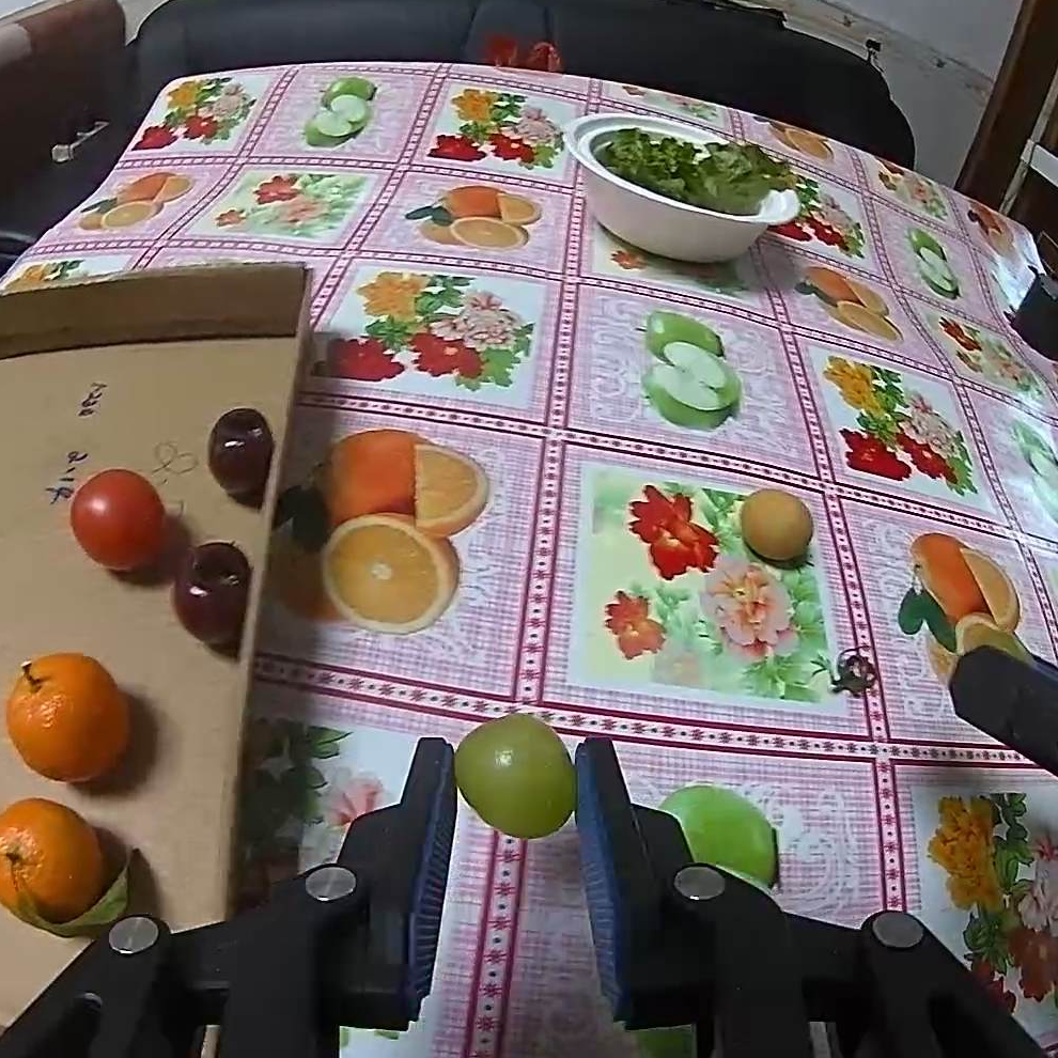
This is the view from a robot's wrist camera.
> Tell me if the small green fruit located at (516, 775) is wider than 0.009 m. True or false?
true
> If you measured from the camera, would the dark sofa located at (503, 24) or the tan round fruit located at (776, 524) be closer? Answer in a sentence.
The tan round fruit sits closer.
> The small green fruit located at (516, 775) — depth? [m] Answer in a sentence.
Its depth is about 0.113 m.
